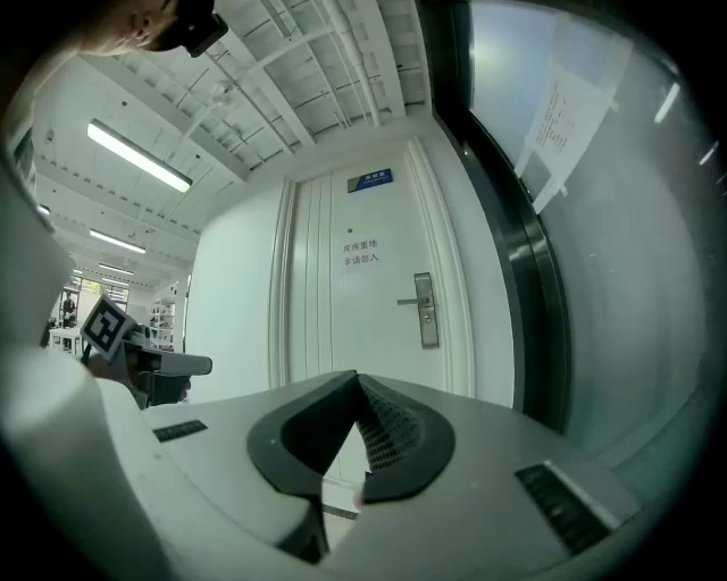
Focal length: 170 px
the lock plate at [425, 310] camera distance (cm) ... 75
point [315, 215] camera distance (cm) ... 107
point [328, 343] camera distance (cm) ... 85
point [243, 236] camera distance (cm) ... 122
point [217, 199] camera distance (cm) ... 163
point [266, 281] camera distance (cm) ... 102
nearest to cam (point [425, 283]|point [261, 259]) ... point [425, 283]
